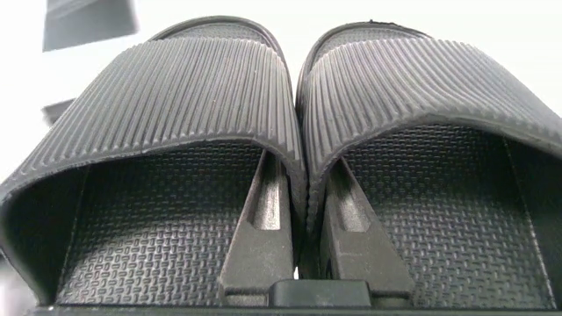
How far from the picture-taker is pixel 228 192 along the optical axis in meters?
0.109

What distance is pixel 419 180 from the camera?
0.111 metres

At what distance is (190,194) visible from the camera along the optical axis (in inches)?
4.34

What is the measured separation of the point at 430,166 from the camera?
11.1 centimetres

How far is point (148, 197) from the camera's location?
109 mm

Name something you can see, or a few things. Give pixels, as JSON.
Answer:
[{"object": "straps", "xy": [202, 96]}, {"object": "black slippers", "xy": [149, 237]}]

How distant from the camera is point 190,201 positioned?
109 mm
